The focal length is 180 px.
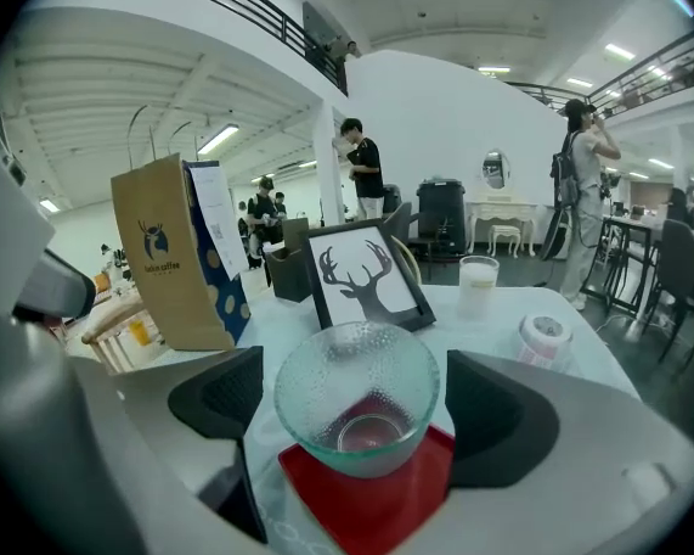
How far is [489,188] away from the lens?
1989 millimetres

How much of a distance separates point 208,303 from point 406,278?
280 mm

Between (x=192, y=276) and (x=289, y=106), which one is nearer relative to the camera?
(x=192, y=276)

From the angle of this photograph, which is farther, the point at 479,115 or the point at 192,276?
the point at 479,115

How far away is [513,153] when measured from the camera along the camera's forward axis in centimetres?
166.4

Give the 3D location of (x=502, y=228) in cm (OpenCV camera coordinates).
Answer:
(202.8, -61.6, 189.1)

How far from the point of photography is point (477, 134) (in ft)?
5.857

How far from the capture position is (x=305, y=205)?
14.735ft

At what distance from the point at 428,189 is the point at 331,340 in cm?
227.6

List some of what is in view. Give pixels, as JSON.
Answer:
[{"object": "red tray", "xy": [370, 510]}, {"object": "cup", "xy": [356, 396]}]

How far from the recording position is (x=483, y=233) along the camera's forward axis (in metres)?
2.116

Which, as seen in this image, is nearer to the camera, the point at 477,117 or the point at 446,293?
the point at 446,293

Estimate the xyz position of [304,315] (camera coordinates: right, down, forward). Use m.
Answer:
(-0.075, 0.067, 0.318)

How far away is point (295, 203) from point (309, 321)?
492.9 cm

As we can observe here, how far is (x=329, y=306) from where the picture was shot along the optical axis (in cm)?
23.8

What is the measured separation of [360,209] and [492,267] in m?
1.901

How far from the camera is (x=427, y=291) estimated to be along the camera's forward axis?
32.1cm

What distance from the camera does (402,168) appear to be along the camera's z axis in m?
2.374
